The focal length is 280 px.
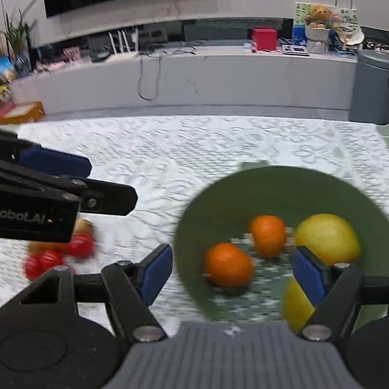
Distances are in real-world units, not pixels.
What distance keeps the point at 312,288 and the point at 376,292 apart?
3.0 cm

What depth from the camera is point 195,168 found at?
451mm

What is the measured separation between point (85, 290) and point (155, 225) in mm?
274

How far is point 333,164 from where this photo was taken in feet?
1.381

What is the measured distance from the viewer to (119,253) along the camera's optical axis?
335 millimetres

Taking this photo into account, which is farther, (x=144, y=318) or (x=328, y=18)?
(x=328, y=18)

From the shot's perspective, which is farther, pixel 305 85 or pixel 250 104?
pixel 250 104

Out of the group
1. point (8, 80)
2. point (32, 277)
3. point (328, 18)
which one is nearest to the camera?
point (32, 277)

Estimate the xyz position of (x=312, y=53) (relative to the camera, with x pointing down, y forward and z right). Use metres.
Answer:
(-0.813, 1.407, 0.656)

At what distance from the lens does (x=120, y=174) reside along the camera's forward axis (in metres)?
0.463

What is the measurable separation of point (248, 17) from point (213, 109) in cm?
62.8

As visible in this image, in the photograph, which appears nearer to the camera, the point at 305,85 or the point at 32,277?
the point at 32,277

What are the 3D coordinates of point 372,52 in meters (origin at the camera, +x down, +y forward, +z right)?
(-0.725, 1.127, 0.888)

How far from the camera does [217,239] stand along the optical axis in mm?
301

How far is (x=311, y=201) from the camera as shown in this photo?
0.949 ft

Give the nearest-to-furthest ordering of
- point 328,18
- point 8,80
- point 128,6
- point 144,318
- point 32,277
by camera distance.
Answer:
point 144,318
point 32,277
point 328,18
point 128,6
point 8,80

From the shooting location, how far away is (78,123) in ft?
2.132

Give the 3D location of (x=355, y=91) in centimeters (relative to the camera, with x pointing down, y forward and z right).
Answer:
(-55.1, 128.1, 84.1)

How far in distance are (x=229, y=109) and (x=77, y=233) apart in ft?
4.581

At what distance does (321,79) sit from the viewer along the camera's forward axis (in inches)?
54.86

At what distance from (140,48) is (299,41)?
1.015 metres

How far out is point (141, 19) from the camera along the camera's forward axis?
1594 mm

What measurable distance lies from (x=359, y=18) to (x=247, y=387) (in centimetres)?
195.1
